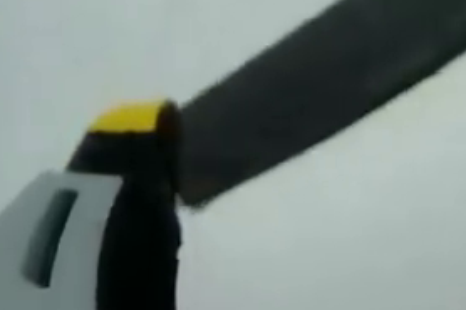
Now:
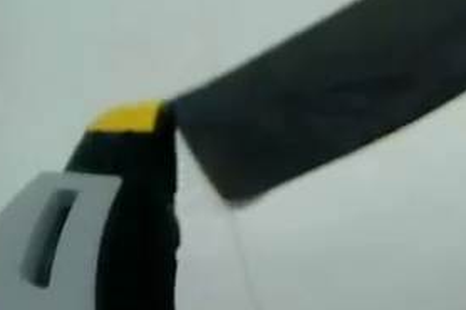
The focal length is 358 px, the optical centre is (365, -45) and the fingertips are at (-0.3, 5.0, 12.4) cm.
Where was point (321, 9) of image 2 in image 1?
[270, 35]
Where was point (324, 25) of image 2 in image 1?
[271, 52]
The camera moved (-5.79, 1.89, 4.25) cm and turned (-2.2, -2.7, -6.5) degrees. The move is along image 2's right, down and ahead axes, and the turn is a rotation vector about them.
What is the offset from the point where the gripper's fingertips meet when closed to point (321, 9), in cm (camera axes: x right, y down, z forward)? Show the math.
In image 1: (270, 35)
Lens distortion: too large to triangulate
Estimated depth ≈ 27.9 cm
Right of the camera = (x − centre x) × depth / focal length = (321 − 365) × 27.9 / 358 = -3.4 cm
Down from the camera = (y − centre y) × depth / focal length = (9 − (-45)) × 27.9 / 358 = 4.2 cm
From the fingertips = (right, down, depth) − fingertips = (-3.4, 4.2, 27.9) − (-0.3, 5.0, 12.4) = (-3.1, -0.8, 15.5) cm
Is that point where the fingertips would close? no
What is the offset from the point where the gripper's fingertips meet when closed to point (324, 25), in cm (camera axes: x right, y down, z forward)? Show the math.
In image 1: (271, 52)
Lens distortion: too large to triangulate
Estimated depth ≈ 26.4 cm
Right of the camera ≈ -3.1 cm
Down from the camera ≈ 5.3 cm
From the fingertips = (right, down, depth) − fingertips = (-3.1, 5.3, 26.4) − (-0.3, 5.0, 12.4) = (-2.8, 0.3, 14.0) cm
Is that point where the fingertips would close? no
